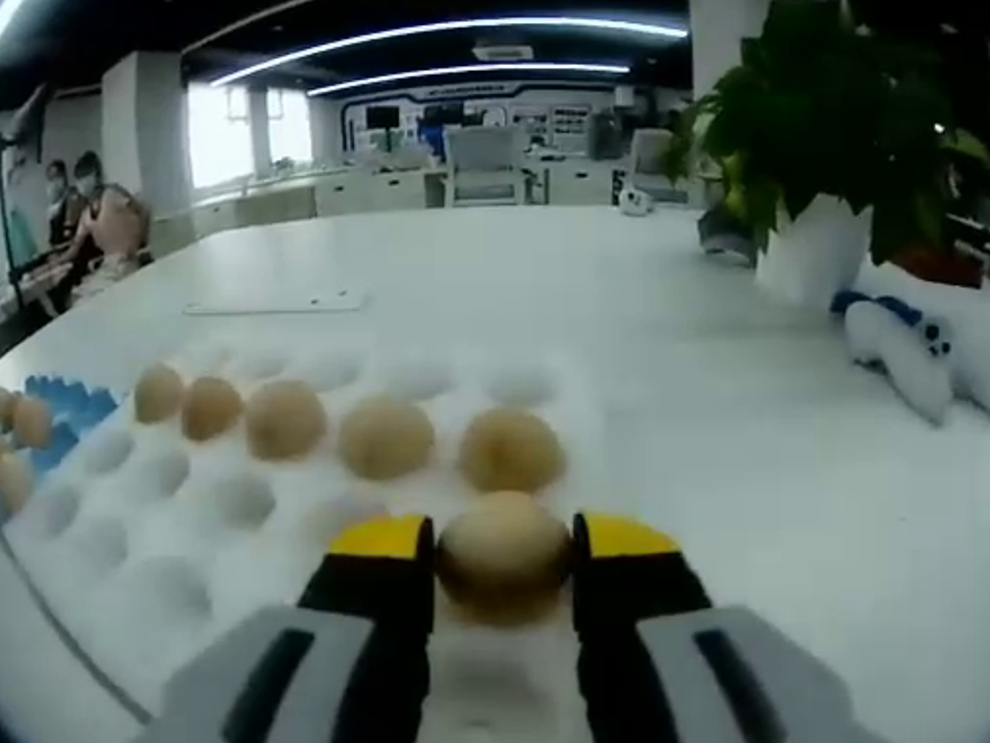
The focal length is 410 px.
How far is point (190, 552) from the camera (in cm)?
10.5
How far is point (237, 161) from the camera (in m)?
4.608
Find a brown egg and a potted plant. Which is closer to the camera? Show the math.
Brown egg: at (509, 448), depth ~ 14.0 cm
Potted plant: at (832, 135), depth ~ 23.2 cm
Compare the depths: 14.0 < 23.2
Answer: brown egg
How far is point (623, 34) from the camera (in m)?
4.464
